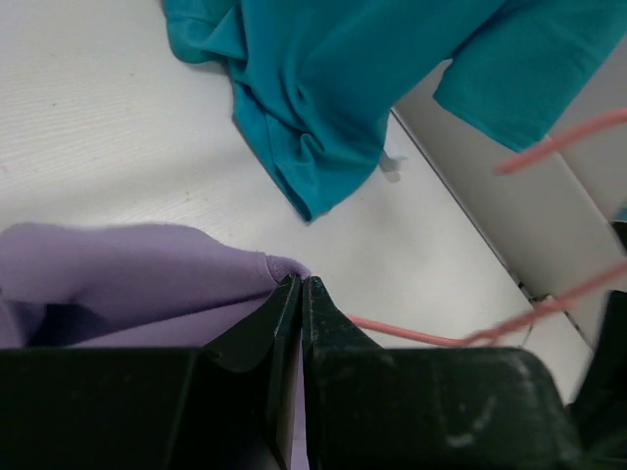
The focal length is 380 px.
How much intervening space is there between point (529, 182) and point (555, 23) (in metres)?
0.319

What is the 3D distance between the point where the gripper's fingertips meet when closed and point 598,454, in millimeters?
182

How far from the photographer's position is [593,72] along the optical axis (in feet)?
1.018

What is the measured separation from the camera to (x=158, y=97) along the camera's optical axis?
40.3cm

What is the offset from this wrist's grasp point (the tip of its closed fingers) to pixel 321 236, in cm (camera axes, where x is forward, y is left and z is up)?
(29.4, -1.2, 2.1)

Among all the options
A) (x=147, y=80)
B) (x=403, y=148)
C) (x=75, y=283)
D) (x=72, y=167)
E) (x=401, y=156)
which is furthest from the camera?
(x=403, y=148)

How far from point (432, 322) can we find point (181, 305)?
0.364 meters

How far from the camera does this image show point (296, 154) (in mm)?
467

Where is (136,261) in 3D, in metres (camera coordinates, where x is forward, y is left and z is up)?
(0.191, 0.090, -0.011)

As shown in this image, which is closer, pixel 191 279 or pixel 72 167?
pixel 191 279

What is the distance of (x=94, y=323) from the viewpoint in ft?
0.709

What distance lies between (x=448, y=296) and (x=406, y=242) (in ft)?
0.306

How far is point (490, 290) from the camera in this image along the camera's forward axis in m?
0.574

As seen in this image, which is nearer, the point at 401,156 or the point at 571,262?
the point at 401,156

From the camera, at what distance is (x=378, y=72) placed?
0.425 meters

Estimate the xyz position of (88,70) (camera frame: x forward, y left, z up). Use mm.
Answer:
(375, 225, 169)

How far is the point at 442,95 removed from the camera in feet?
1.281

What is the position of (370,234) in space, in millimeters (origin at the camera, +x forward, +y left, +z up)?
(487, -69, 8)

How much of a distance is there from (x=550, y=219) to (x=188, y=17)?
0.585 metres

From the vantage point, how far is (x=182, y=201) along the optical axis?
0.371 metres

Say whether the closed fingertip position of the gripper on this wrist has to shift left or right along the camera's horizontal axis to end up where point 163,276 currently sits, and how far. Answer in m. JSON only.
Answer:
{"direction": "left", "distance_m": 0.072}

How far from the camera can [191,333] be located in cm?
19.3

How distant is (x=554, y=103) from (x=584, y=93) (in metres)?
0.233

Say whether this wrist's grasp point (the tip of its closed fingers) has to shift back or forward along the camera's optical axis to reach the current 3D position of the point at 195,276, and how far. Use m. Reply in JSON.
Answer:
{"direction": "forward", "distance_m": 0.048}

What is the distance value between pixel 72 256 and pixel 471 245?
54.2 cm

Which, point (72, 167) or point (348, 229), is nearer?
point (72, 167)

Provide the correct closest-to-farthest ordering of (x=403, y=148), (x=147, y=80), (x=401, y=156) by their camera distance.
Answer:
(x=147, y=80) < (x=401, y=156) < (x=403, y=148)
